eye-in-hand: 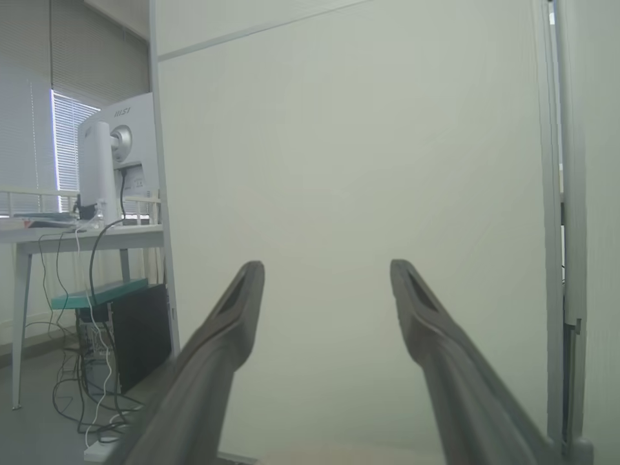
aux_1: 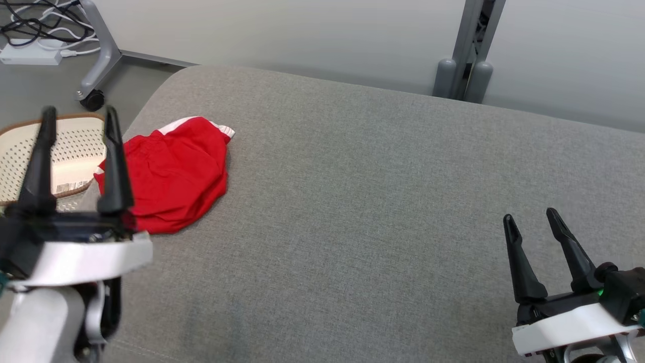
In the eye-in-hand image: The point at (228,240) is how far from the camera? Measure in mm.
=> 913
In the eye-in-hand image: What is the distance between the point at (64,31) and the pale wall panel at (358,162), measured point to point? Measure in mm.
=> 3541
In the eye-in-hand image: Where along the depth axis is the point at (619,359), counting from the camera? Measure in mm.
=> 582
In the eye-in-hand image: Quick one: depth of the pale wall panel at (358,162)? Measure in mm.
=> 760
